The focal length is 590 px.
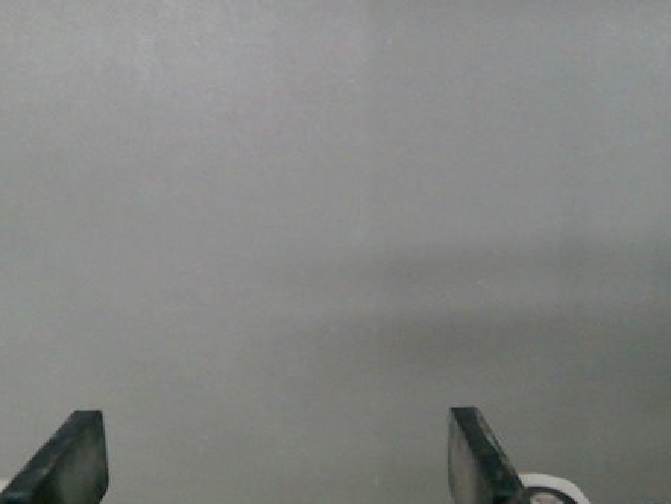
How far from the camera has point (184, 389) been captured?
62.3 centimetres

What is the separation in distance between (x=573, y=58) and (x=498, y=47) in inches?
2.88

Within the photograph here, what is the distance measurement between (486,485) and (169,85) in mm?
513

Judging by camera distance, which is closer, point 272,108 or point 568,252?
point 272,108

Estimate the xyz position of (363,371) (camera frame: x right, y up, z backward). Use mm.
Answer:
(29, -125, -627)

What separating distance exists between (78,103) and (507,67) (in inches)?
16.29

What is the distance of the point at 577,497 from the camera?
0.668 metres

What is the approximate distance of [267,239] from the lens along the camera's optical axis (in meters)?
0.589

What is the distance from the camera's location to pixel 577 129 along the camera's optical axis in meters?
0.578

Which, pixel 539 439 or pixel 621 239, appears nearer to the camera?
pixel 621 239

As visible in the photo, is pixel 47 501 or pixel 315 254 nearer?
pixel 47 501

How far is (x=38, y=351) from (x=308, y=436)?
0.298 meters

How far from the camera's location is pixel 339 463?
651 millimetres

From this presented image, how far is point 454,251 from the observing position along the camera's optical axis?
0.601 m

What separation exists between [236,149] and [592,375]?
443 mm

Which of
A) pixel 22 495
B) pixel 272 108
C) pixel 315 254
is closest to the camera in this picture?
pixel 22 495

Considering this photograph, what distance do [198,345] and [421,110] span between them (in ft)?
1.078

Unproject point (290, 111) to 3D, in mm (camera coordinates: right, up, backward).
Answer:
(-43, 135, -561)

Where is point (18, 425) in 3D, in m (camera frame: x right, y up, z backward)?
(-0.339, -0.186, -0.624)

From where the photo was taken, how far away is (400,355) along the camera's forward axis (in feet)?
2.050

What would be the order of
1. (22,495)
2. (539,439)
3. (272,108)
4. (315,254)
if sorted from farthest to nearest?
(539,439), (315,254), (272,108), (22,495)

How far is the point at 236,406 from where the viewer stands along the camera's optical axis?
24.80 inches

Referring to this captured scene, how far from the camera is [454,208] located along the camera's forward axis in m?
0.590
